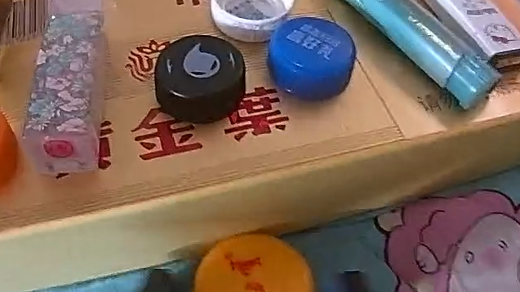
**Question:** Looking at the gripper camera image, is the blue cap at pixel (311, 55) narrower than 0.019 m?
(A) Yes (B) No
**Answer:** B

**Question:** For the blue cap at pixel (311, 55) to end up at the shallow orange-rimmed cardboard box at pixel (187, 215), does it shift right or left?
(A) right (B) left
**Answer:** B

**Question:** Going by the picture alone, is the blue cap at pixel (311, 55) up or down from the shallow orange-rimmed cardboard box at pixel (187, 215)? Pick one.
(A) down (B) up
**Answer:** B

**Question:** The black cap at pixel (201, 77) is fixed in place; which horizontal direction should the blue cap at pixel (311, 55) be shifted to reach it?
(A) left (B) right
**Answer:** A

